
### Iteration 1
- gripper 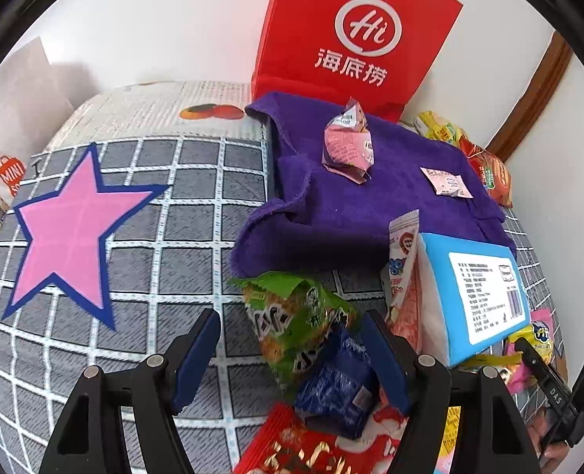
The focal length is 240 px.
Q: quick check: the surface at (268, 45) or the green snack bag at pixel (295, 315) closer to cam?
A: Looks like the green snack bag at pixel (295, 315).
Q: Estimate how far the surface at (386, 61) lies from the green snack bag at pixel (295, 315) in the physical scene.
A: 316 mm or so.

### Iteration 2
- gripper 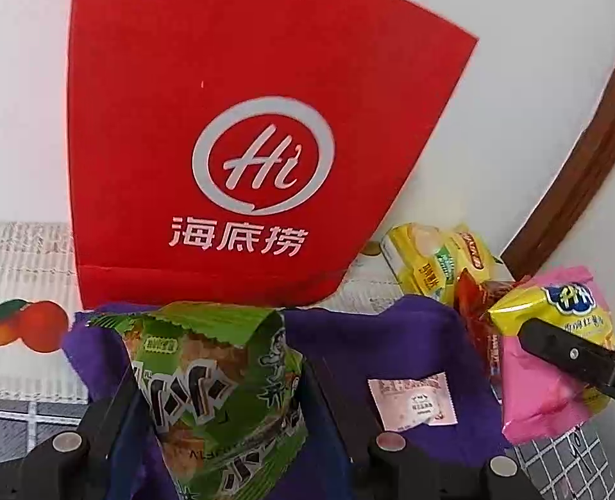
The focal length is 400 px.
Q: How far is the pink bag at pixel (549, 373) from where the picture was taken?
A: The pink bag at pixel (549, 373) sits about 188 mm away.
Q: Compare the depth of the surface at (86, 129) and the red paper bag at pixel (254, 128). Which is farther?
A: I think the red paper bag at pixel (254, 128).
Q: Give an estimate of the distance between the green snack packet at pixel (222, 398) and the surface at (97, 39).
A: About 160 mm apart.

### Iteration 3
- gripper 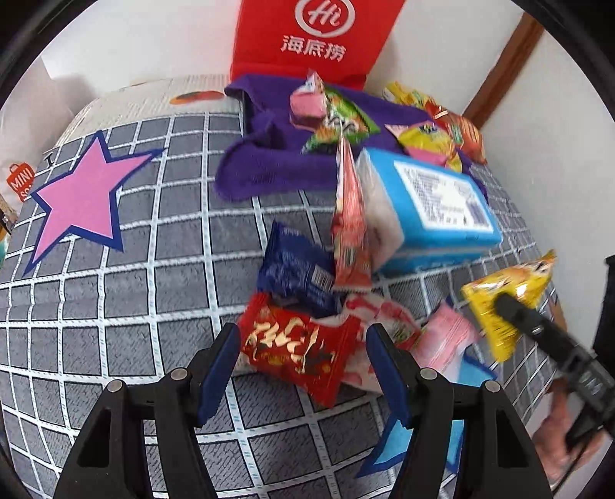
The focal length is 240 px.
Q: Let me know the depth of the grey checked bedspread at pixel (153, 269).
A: About 139 mm from the camera.
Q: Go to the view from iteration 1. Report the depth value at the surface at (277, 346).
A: 104 mm from the camera.
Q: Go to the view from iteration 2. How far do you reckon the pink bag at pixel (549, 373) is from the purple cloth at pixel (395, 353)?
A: My estimate is 174 mm.

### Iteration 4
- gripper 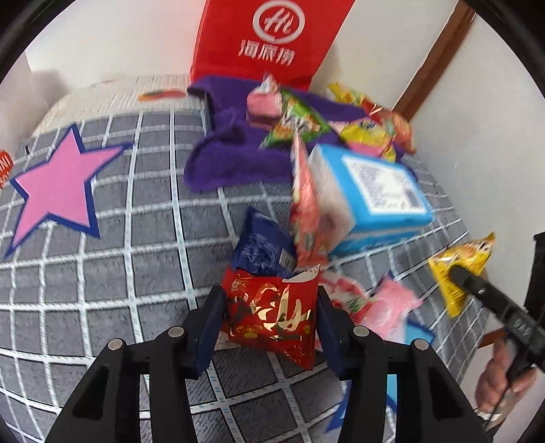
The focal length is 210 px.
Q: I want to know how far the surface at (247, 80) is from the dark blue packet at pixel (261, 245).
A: ~288 mm
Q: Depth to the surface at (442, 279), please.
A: I'd say 142 mm.

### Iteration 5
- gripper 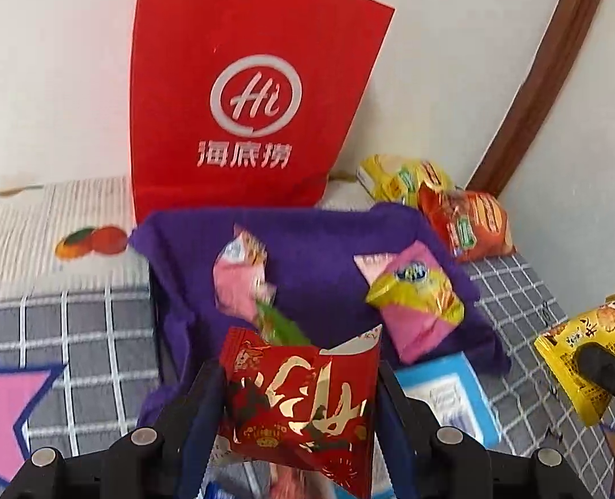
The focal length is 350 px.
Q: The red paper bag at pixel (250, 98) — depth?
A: Around 294 mm.

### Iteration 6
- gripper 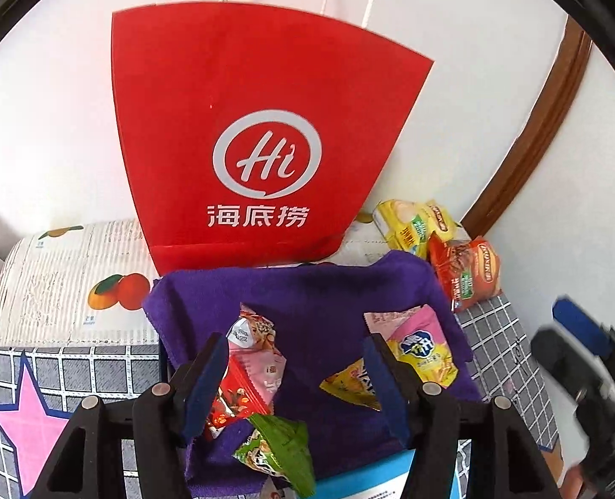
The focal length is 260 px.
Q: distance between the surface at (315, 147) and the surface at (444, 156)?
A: Roughly 344 mm in a straight line.
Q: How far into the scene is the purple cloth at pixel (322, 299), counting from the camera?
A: Depth: 292 mm.
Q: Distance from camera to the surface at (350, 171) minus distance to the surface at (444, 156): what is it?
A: I'd say -188 mm.
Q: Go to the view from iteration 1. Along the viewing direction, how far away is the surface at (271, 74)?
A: Maybe 247 mm.
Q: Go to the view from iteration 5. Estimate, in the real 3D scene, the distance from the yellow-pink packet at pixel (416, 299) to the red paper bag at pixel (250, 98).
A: roughly 244 mm
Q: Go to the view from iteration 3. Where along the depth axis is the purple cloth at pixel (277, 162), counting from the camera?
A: It's about 168 mm away.
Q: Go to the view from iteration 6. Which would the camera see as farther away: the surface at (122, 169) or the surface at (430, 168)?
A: The surface at (430, 168) sits farther back.
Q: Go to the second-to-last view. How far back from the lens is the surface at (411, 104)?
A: It's 523 mm away.
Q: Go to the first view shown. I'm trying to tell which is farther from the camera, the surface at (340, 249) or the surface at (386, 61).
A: The surface at (386, 61), it's more distant.
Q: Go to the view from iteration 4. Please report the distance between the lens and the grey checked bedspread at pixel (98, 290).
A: Somewhere near 105 mm.
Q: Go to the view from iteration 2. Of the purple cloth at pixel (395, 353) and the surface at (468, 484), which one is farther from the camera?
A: My answer is the purple cloth at pixel (395, 353).
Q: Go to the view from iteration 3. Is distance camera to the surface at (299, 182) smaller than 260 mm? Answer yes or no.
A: Yes
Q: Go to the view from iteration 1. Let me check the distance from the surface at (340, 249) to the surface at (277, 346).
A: ~74 mm
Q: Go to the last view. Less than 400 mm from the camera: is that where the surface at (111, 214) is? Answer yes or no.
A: Yes
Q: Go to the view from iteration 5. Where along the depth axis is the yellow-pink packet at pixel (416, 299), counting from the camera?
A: About 330 mm from the camera.
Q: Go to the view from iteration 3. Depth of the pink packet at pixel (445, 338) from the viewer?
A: About 152 mm.
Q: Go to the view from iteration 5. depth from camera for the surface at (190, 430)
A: That's 75 mm.
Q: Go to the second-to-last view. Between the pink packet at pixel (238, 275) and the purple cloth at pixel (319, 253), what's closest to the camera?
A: Going with the pink packet.
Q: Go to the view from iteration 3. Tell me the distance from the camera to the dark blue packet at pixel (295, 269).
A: About 145 mm from the camera.
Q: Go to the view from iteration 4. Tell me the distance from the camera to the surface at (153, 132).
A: The camera is 205 mm from the surface at (153, 132).
